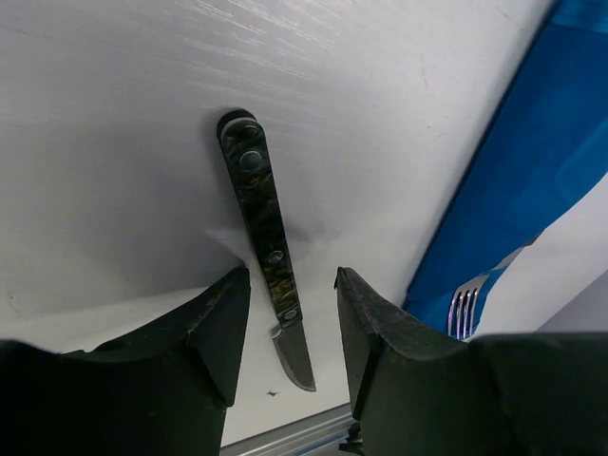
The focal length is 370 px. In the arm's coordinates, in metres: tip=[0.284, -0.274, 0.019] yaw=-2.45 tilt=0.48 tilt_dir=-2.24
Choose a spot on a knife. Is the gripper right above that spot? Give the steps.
Knife: at (241, 137)
Going straight down, the gripper lands at: (289, 269)
Gap right in the image: about -0.012 m
Gap up in the image: about 0.066 m
Image right, in the arm's axes = (cos(yaw), sin(yaw)) = (cos(-2.45), sin(-2.45)) = (-0.770, -0.638)
Image up, in the arm's axes = (-sin(yaw), cos(yaw)) = (0.638, -0.770)
Move = gap right * image right + gap up * image up = -0.012 * (-0.770, -0.638) + 0.066 * (0.638, -0.770) = (0.051, -0.043) m
Goal = tip + move = (0.284, -0.274) + (0.051, -0.043) = (0.335, -0.317) m
Distance to move = sqrt(0.051^2 + (-0.043)^2) = 0.067 m
Lined up (within 0.02 m)? 0.067 >= 0.02, so no
